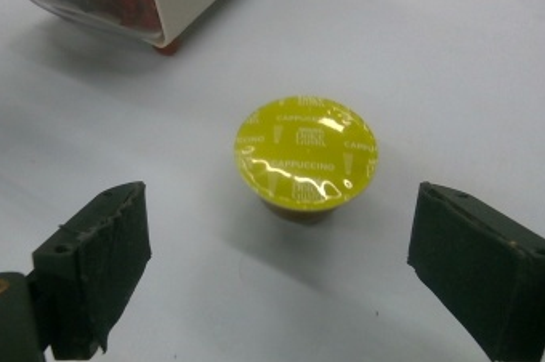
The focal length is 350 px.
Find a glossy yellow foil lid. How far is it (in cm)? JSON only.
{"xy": [305, 154], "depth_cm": 12.9}
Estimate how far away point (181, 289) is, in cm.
14.1
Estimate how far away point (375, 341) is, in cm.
12.7
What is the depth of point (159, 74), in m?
0.21
